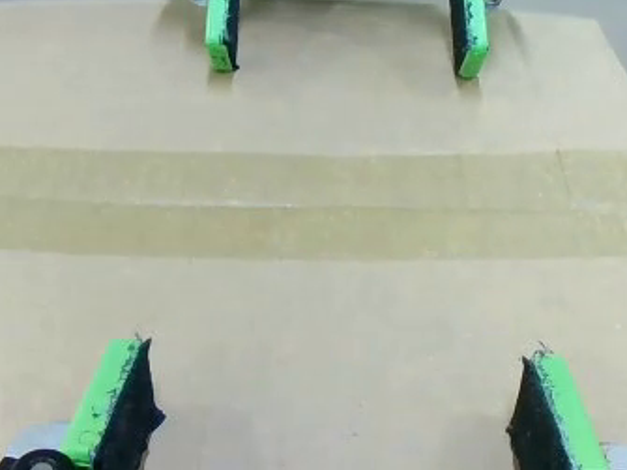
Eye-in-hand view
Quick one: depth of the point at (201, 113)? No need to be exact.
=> It's roughly 23 centimetres from the lens.
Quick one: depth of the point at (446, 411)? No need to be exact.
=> It's roughly 15 centimetres from the lens.
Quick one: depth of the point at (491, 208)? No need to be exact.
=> It's roughly 20 centimetres from the lens.
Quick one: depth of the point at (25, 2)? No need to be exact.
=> It's roughly 28 centimetres from the lens.
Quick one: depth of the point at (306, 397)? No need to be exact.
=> It's roughly 15 centimetres from the lens.
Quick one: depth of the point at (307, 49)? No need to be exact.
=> It's roughly 26 centimetres from the lens.
